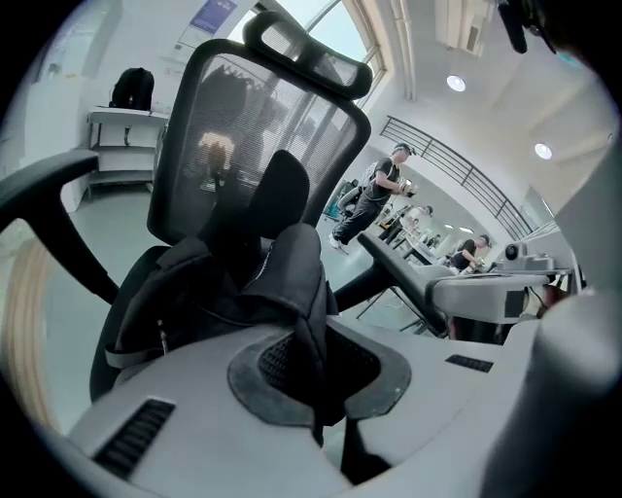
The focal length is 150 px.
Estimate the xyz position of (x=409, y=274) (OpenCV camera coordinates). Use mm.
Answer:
(169, 51, 224)

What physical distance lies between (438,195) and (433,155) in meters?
1.284

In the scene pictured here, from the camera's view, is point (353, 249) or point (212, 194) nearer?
point (212, 194)

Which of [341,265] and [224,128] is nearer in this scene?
[224,128]

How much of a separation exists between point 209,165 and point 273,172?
153 mm

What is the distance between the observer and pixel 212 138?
24.6 centimetres

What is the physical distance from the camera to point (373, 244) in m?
0.287

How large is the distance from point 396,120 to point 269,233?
239.64 inches

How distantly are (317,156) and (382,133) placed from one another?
5.599m

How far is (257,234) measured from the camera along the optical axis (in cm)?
40.2

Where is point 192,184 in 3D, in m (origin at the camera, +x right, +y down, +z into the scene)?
(-0.275, -0.141, 0.270)

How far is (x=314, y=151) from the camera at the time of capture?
1.186ft

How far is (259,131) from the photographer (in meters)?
0.283

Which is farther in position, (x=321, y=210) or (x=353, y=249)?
(x=353, y=249)

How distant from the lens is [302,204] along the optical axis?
0.401 meters

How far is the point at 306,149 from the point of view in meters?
0.350

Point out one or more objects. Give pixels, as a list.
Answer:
- black fabric bag [224,287]

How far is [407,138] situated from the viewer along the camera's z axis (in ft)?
11.899
